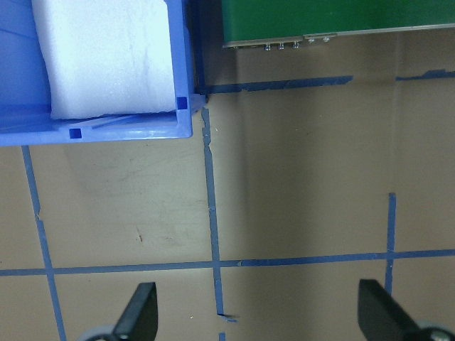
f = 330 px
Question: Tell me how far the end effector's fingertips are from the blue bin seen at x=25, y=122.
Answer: approx. 32.0 cm

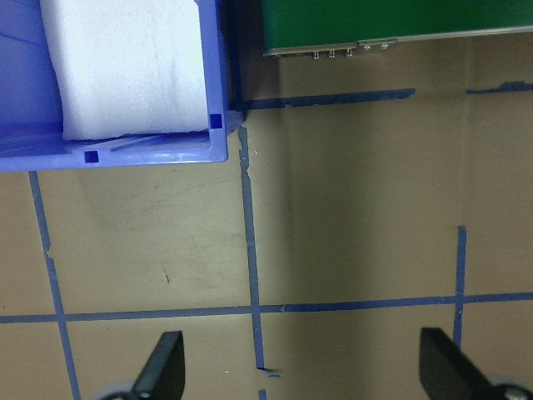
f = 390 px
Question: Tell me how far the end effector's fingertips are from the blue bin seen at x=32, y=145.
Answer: approx. 31.8 cm

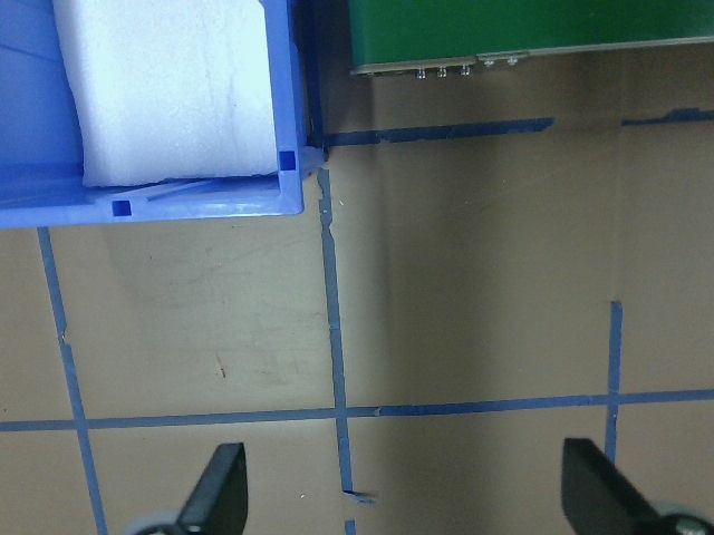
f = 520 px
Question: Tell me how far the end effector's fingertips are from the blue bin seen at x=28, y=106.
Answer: approx. 33.9 cm

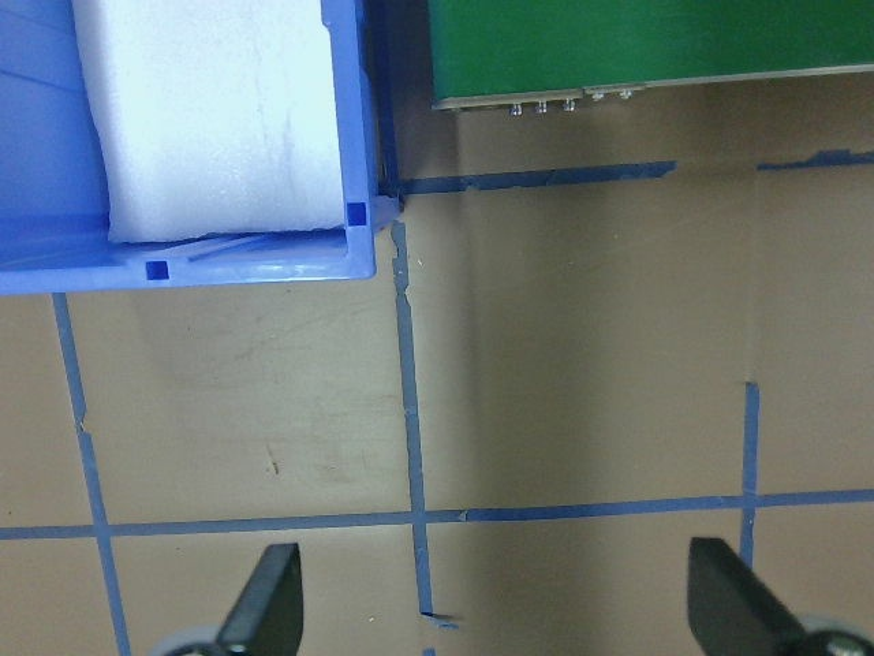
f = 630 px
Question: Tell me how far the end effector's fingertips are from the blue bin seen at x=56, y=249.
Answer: approx. 31.8 cm

